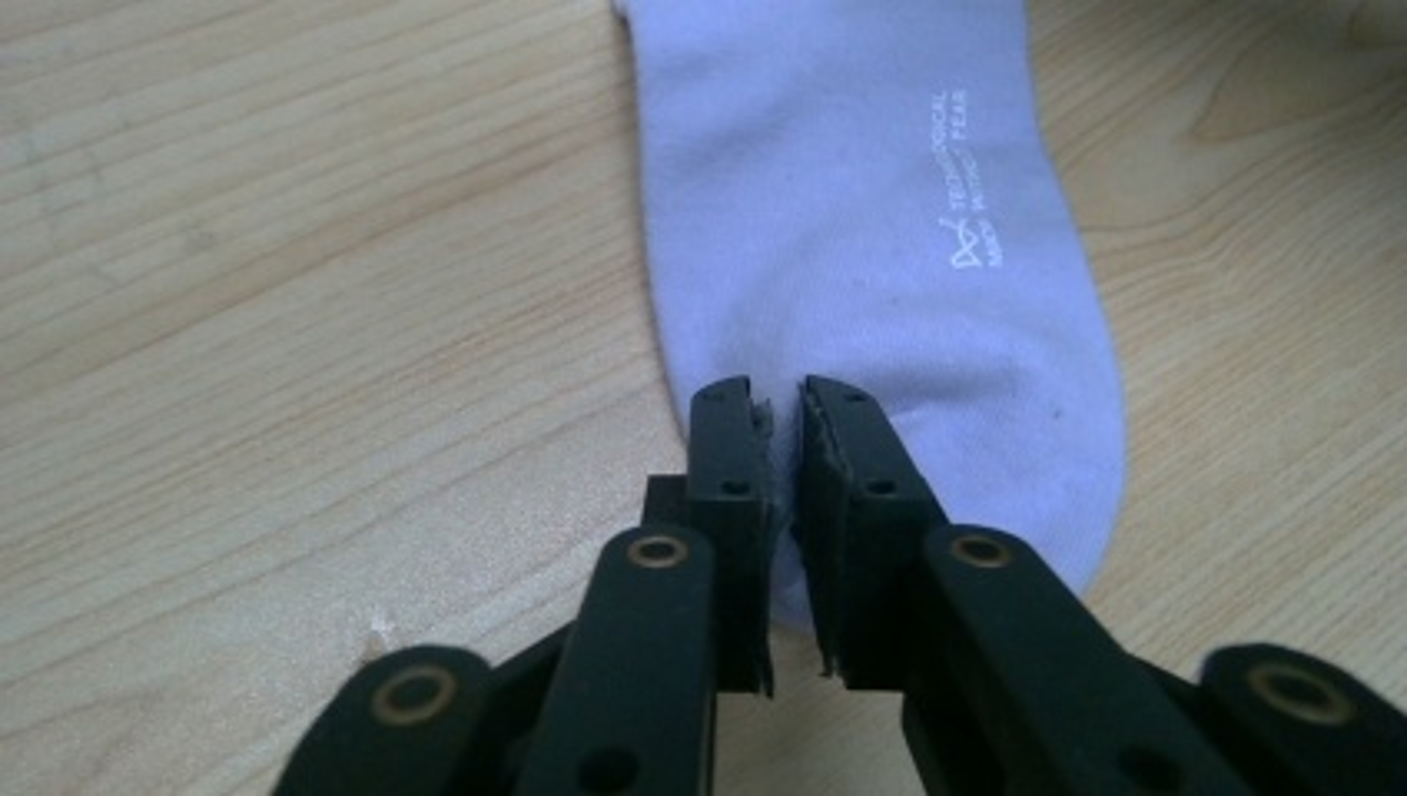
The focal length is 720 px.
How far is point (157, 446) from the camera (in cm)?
11.4
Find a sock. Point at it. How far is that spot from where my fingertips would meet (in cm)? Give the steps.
Where the fingertips would meet: at (765, 446), depth ≈ 11.4 cm
Sock: at (867, 257), depth ≈ 11.5 cm
Ahead = object depth − fingertip depth = 11.5 − 11.4 = 0.1 cm
Right of the fingertips ≈ 1.7 cm
Down from the fingertips ≈ -3.0 cm
Total distance = √(ahead² + right² + down²) = √(0.1² + 1.7² + (-3.0)²) = 3.4 cm
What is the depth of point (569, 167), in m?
0.138
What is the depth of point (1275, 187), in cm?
15.0
